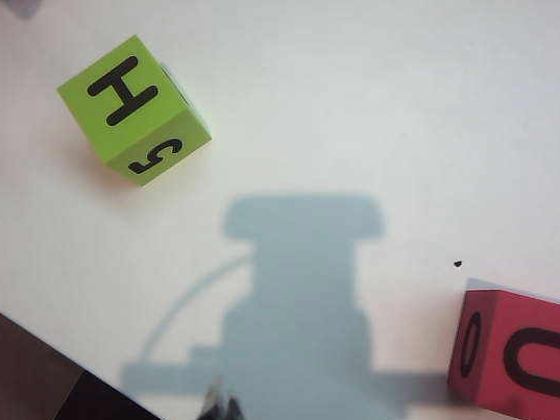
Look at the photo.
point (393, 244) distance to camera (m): 0.262
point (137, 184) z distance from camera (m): 0.284
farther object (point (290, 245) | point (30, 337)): point (30, 337)
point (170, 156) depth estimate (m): 0.271
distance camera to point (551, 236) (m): 0.255
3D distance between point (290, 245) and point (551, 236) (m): 0.138
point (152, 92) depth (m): 0.240
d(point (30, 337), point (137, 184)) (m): 0.953
